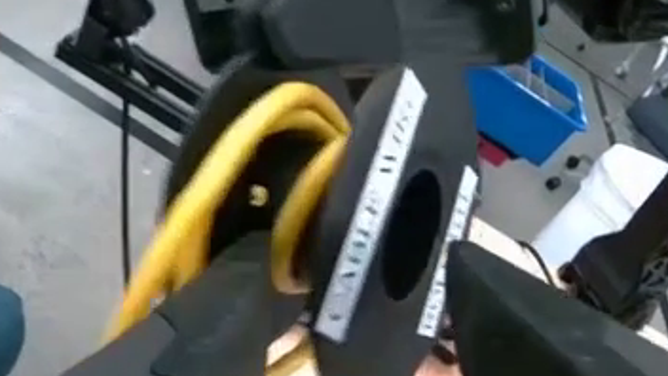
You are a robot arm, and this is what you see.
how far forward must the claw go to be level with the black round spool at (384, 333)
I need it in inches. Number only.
0.3
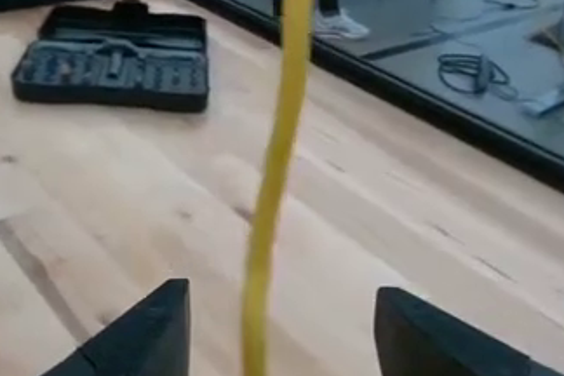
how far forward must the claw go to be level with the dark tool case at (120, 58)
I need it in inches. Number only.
16.0
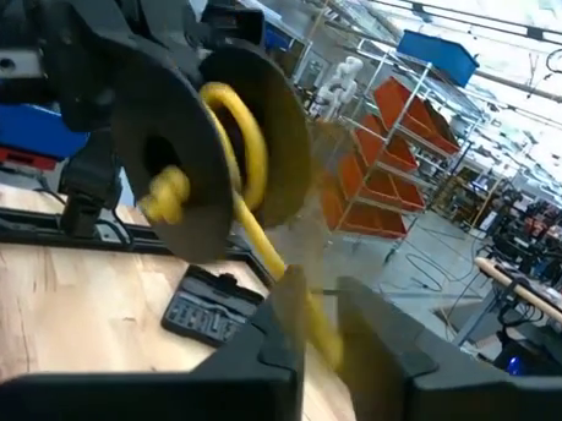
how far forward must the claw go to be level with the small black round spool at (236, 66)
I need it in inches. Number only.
1.7
